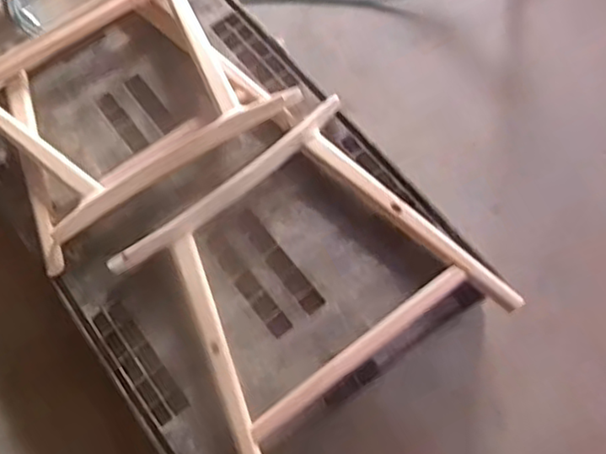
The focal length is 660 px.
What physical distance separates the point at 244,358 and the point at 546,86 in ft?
3.668

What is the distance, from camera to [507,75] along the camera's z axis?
1.856 meters

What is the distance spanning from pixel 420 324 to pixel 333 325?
18.4cm

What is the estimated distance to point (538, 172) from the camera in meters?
1.576

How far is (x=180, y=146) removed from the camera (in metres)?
1.546

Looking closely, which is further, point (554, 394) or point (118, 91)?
point (118, 91)

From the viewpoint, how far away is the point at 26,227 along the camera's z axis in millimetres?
1533

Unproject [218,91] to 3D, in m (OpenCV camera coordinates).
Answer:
(-0.198, -0.316, 1.561)

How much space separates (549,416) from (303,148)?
30.86 inches

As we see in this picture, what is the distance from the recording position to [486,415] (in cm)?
138.4

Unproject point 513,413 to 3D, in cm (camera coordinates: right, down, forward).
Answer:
(44.1, 39.2, 138.1)

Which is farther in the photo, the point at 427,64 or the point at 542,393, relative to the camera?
the point at 427,64

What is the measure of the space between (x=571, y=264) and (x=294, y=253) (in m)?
0.648

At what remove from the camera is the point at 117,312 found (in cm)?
143.7

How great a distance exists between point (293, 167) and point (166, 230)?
323 mm

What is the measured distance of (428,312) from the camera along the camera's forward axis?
4.582 feet

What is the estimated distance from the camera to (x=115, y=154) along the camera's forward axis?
1620mm

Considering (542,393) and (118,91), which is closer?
(542,393)

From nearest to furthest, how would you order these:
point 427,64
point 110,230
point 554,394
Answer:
1. point 554,394
2. point 110,230
3. point 427,64

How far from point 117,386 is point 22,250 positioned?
0.408 meters

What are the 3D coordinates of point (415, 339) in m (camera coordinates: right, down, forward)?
(0.236, 0.239, 1.391)

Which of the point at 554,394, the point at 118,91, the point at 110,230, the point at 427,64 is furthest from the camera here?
the point at 427,64

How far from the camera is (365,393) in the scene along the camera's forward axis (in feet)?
4.447
